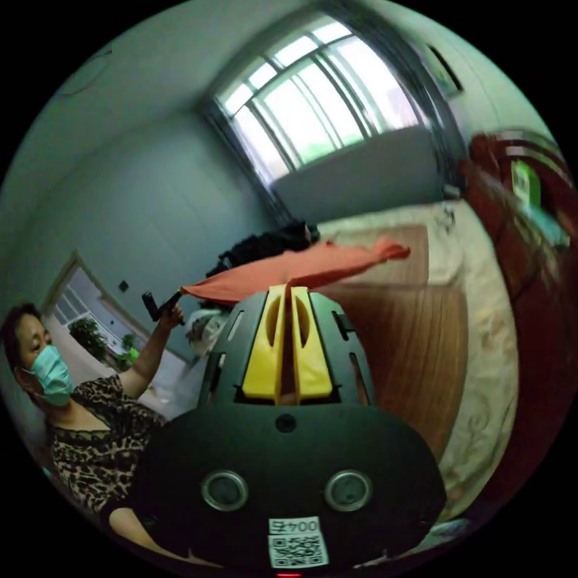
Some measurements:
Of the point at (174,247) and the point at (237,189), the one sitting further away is the point at (237,189).
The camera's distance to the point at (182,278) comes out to 2.02 m.
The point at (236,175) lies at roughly 2.34 m from the camera.
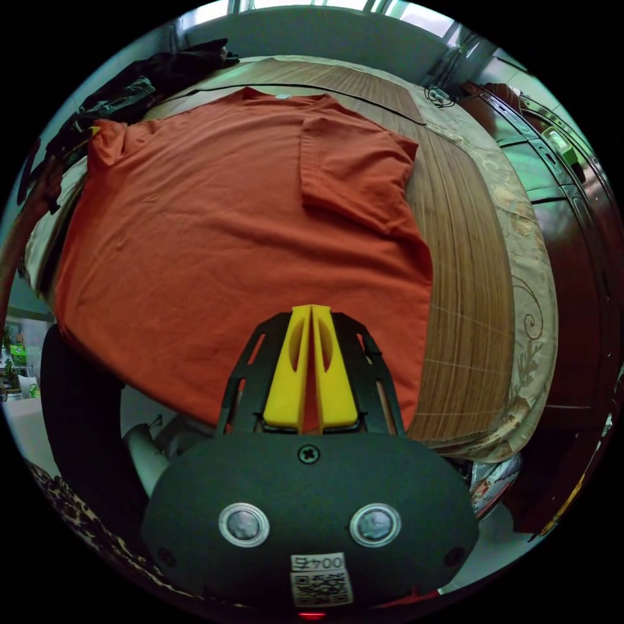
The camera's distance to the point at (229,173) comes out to 0.18 m.
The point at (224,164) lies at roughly 0.18 m from the camera.
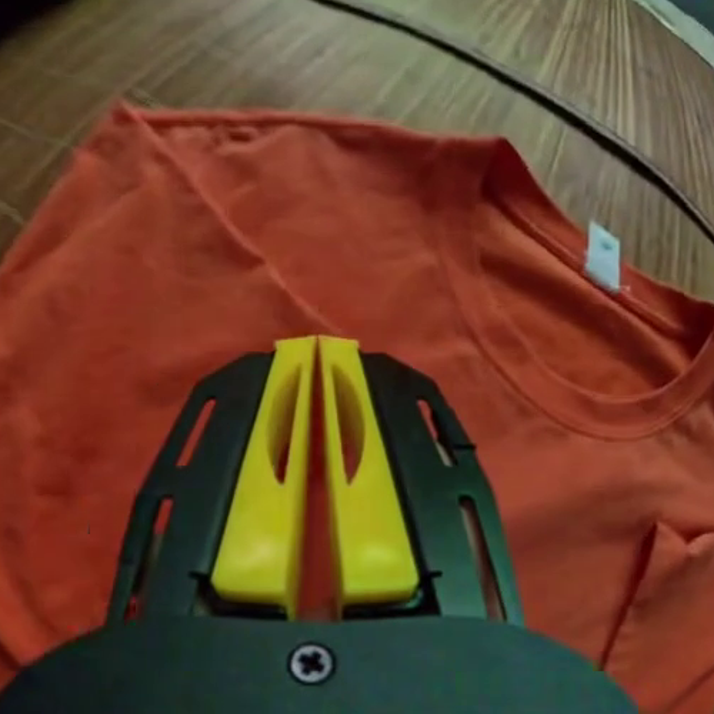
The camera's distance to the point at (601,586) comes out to 0.17 m.
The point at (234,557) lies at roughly 0.06 m from the camera.
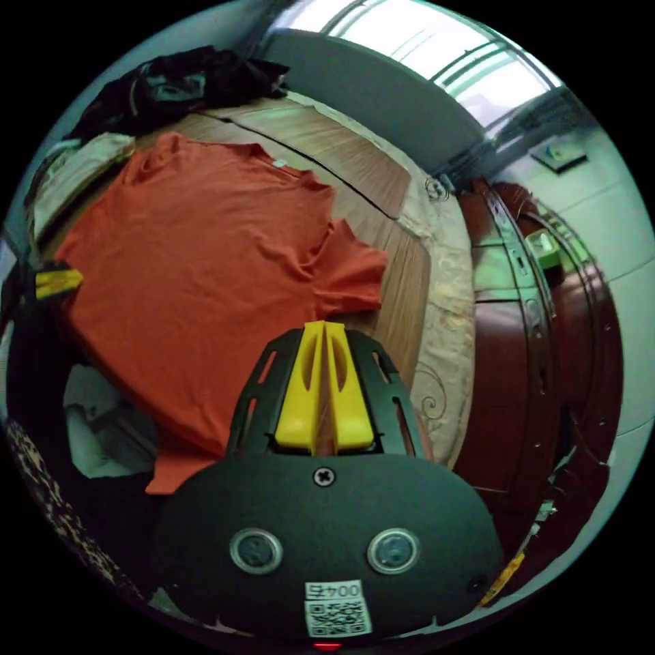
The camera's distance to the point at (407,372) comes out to 0.41 m.
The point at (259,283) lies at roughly 0.31 m from the camera.
